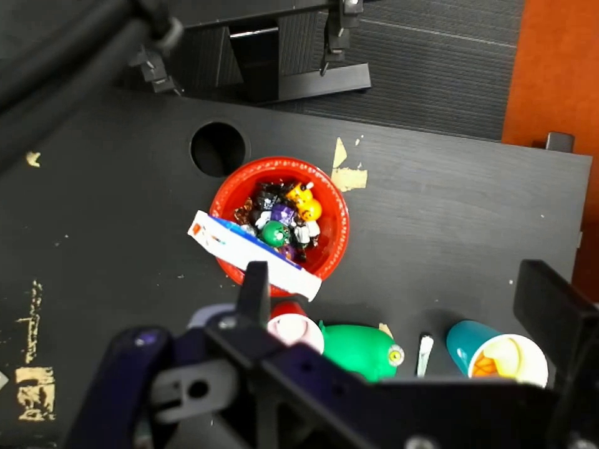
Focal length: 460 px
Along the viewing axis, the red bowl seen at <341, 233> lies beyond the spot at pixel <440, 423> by 50.5 centimeters.
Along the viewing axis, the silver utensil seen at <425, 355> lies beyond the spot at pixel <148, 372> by 56.3 centimeters.
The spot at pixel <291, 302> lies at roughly 64.0 centimeters from the camera.
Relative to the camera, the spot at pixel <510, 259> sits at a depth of 65.8 centimeters.
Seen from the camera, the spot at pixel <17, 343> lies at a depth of 62.7 centimeters.
